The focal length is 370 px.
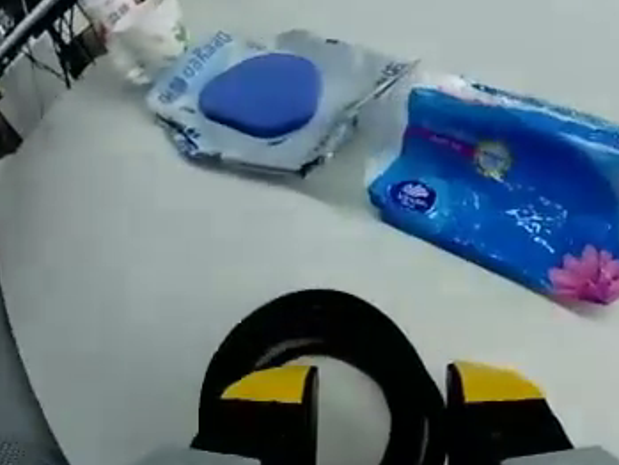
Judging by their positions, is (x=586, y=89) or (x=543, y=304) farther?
(x=586, y=89)

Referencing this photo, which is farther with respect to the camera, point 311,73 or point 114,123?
point 114,123

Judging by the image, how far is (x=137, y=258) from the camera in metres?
0.220

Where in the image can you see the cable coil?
(320, 405)

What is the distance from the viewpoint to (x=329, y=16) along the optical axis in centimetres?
30.8

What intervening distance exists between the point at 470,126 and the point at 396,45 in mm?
138

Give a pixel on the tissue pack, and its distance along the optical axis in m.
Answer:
[524, 189], 0.145 m

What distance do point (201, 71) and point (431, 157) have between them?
8.85 inches

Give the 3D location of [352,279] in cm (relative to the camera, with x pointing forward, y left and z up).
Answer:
(16.6, -1.9, -2.1)

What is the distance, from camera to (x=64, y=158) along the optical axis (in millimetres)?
342

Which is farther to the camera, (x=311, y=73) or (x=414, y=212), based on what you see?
(x=311, y=73)

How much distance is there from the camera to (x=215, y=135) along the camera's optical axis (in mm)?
251

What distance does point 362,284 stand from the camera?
0.535 feet

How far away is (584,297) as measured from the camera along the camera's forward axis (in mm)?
116

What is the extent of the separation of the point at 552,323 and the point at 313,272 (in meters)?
0.108

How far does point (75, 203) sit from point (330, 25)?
0.904 ft

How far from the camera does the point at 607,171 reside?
0.117 m

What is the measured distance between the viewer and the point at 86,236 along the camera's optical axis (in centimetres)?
25.2

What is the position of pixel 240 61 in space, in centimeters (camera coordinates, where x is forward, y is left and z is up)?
(28.5, 6.2, 14.0)
